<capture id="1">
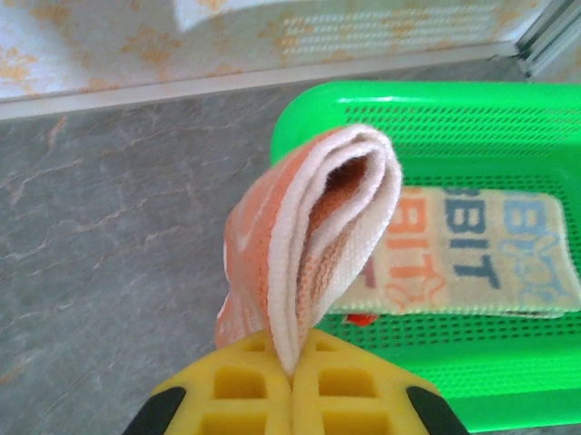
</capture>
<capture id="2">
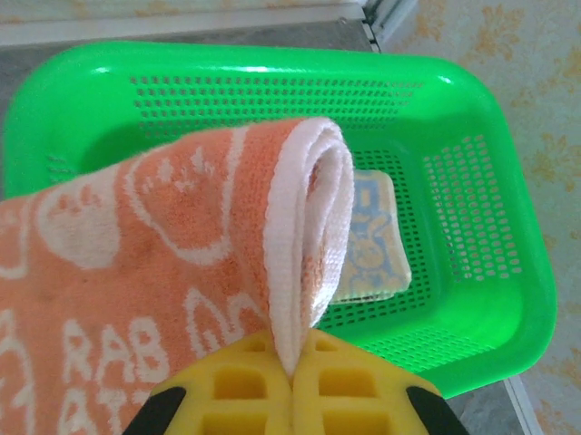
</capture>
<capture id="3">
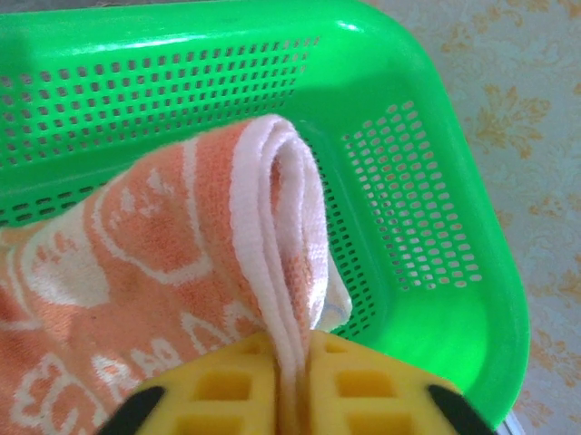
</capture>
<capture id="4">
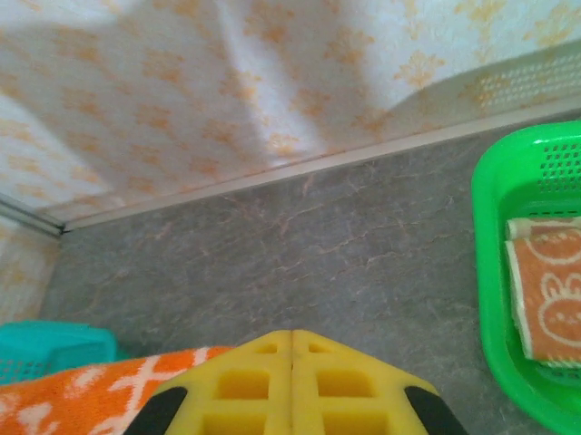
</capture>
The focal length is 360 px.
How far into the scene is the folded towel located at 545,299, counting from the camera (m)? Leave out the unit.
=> 0.325
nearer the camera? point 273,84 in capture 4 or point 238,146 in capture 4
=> point 273,84 in capture 4
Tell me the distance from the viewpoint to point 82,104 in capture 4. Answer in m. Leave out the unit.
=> 0.482
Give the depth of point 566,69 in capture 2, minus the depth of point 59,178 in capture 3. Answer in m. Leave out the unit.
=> 0.094
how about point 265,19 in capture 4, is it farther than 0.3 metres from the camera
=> yes
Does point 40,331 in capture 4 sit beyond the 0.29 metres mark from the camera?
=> yes
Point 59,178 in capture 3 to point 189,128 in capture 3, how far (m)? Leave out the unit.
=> 0.084
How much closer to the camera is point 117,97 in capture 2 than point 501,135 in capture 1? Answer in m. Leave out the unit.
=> 0.103
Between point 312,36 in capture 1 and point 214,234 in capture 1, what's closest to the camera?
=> point 214,234 in capture 1
